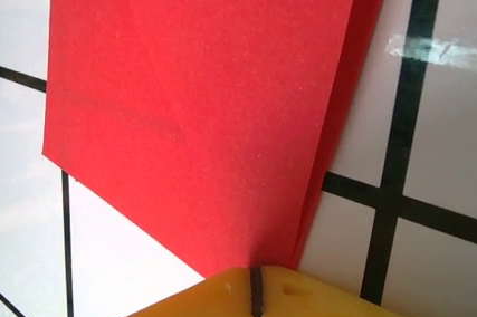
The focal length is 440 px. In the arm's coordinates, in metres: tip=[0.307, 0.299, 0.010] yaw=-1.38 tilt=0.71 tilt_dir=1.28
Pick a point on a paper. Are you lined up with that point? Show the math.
Paper: pixel (218, 58)
Where the gripper would land if it went straight down: (264, 288)
Gap right in the picture ≈ -0.007 m
Gap up in the picture ≈ 0.049 m
Picture right, in the arm's axes = (cos(yaw), sin(yaw)) = (cos(-1.38), sin(-1.38)) = (0.190, -0.982)
Picture up, in the arm's axes = (-sin(yaw), cos(yaw)) = (0.982, 0.190)
Move = gap right · picture right + gap up · picture up = -0.007 · (0.190, -0.982) + 0.049 · (0.982, 0.190) = (0.047, 0.016) m
Target = tip + move = (0.307, 0.299) + (0.047, 0.016) = (0.354, 0.315) m
Length of the move = √(0.047² + 0.016²) = 0.050 m
Lined up (within 0.02 m)? 0.050 ≥ 0.02, so no
